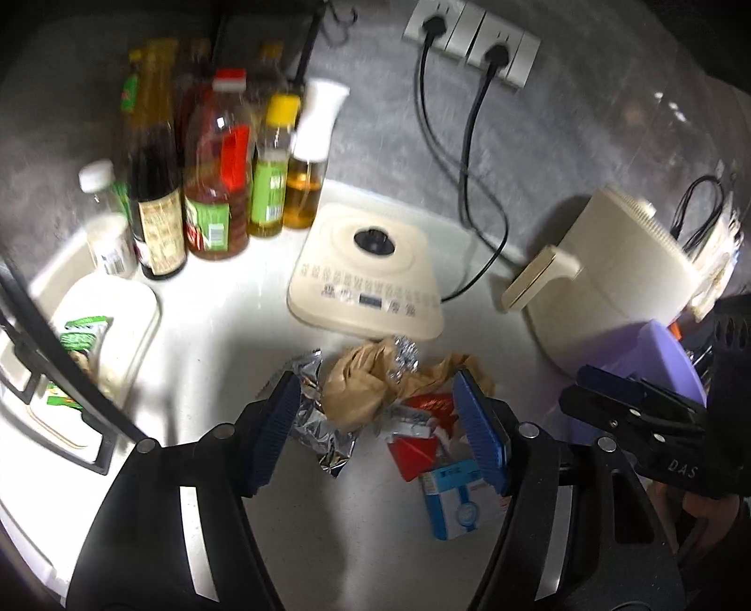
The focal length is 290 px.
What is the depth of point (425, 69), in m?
0.291
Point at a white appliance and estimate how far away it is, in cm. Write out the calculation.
Location: (364, 278)
Edges: (300, 257), (439, 295)
Size in the image = √((439 − 300)² + (295 − 257)²) = 144 px
True size ≈ 17.1 cm
Depth = focal length × true size ÷ size in the image = 290 × 17.1 ÷ 144 = 34.4 cm
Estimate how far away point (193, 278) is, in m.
0.282
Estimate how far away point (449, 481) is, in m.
0.190
